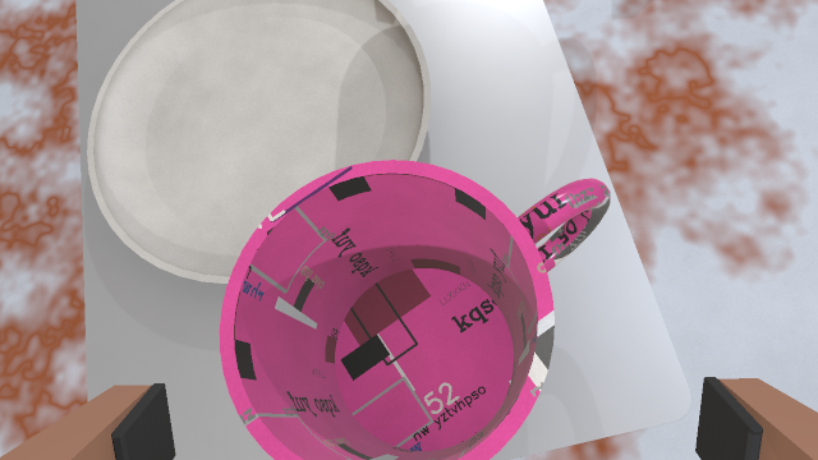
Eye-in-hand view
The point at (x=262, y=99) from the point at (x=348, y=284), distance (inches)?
5 inches
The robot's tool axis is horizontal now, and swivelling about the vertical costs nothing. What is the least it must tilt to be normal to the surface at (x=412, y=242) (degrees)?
3 degrees
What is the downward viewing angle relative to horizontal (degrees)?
69 degrees
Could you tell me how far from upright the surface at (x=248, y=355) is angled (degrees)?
2 degrees
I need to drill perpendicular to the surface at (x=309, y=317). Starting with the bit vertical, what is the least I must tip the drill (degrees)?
87 degrees
